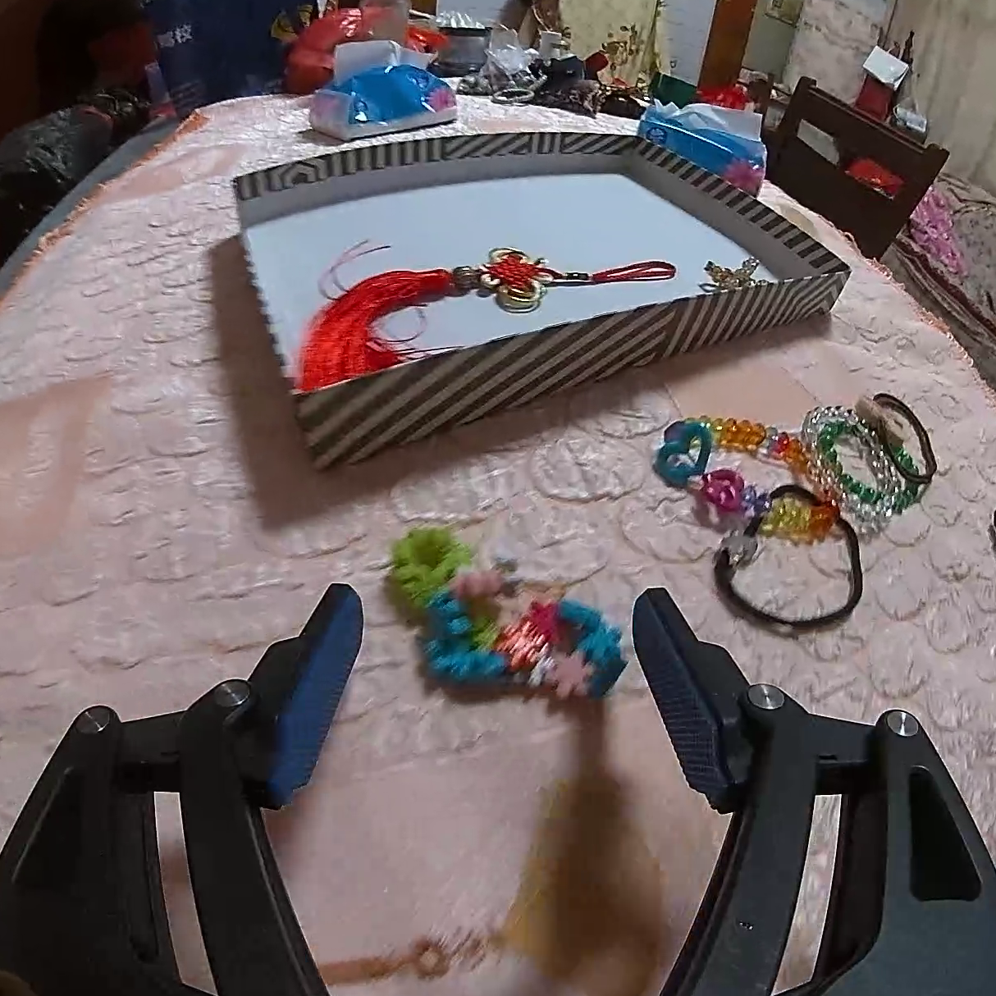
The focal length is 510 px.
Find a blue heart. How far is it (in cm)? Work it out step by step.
Pixel: (677, 466)
Edge pixels: (673, 486), (693, 421)
Size in pixels = √((693 - 673)² + (486 - 421)²) = 68 px
True size ≈ 2.4 cm
Distance from the camera = focal length × true size / size in pixels = 510 × 2.4 / 68 = 18.0 cm
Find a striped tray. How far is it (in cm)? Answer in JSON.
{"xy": [358, 418], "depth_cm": 15.0}
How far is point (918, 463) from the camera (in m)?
0.20
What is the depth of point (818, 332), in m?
0.25
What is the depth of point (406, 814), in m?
0.10
